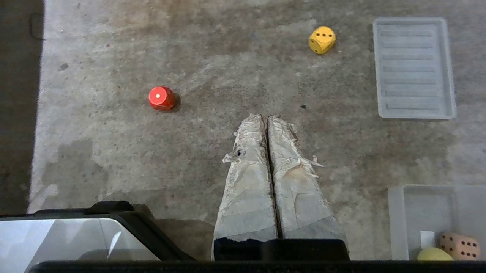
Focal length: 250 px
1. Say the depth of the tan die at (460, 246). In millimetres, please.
520 mm
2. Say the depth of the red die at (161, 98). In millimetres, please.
612 mm
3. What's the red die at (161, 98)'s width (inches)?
2.6 in
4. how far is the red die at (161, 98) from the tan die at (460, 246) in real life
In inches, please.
29.5 in
